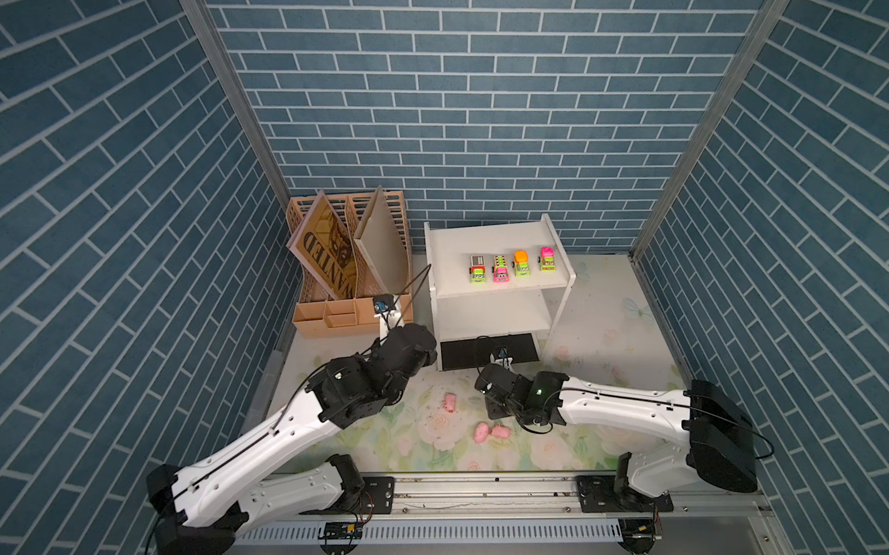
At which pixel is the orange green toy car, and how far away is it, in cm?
(520, 263), 69.7 cm
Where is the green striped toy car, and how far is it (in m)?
(501, 274), 0.684 m
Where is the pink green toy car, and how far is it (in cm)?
(546, 258), 70.7 cm
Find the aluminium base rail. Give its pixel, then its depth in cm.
(380, 496), 74.6 cm
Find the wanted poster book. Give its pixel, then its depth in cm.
(322, 240), 94.5 cm
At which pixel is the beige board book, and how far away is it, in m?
(378, 236), 0.978 m
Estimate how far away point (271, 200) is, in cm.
102.4
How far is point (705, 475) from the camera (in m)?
0.459
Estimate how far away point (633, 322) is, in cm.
106.9
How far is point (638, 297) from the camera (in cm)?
113.0
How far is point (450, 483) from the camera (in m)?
0.782
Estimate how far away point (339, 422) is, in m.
0.448
